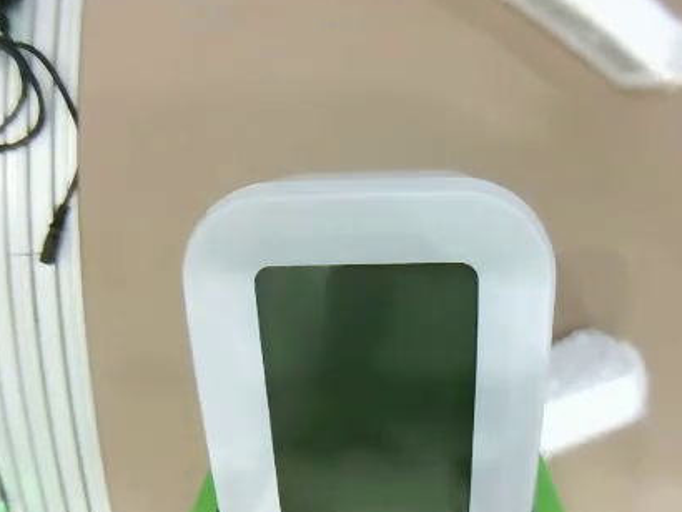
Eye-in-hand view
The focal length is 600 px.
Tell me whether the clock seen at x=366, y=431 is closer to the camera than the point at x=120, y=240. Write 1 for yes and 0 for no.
1

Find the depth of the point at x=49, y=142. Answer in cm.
58.3

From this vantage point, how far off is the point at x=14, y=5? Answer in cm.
56.1

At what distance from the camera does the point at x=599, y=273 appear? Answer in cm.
50.3

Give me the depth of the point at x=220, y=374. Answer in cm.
10.4

